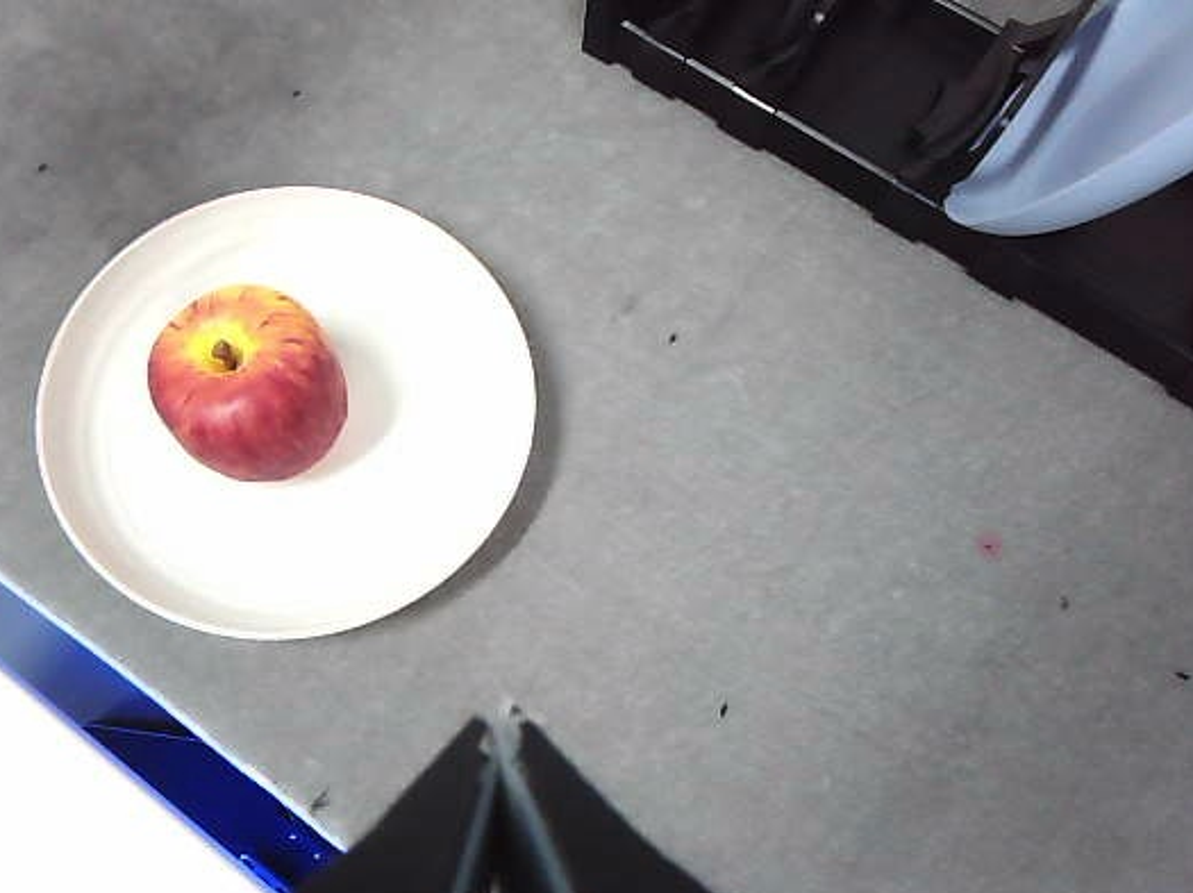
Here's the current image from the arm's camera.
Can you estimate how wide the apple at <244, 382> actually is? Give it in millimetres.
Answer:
67 mm.
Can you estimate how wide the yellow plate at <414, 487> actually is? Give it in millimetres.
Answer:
204 mm.
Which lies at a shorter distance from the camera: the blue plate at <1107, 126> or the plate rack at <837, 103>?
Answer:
The blue plate.
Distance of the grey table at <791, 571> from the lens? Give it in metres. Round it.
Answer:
0.43 m.
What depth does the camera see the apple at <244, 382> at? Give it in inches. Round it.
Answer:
15 in.
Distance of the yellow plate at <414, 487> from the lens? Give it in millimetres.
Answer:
430 mm.
